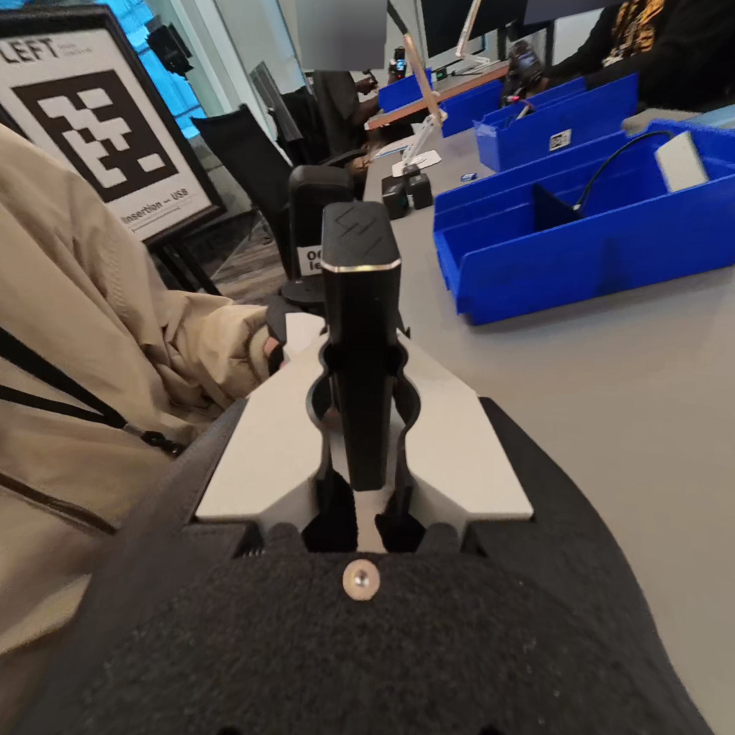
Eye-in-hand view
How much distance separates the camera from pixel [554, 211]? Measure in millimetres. ~389 millimetres.
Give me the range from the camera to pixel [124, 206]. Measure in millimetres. ~528 millimetres.
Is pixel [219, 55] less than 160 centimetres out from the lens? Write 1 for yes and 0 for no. 0
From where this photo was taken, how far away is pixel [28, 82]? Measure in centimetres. ~42.4 centimetres.
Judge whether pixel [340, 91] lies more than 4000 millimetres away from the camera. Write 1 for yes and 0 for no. 0
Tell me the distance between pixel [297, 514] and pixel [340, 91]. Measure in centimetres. ~234.3 centimetres.
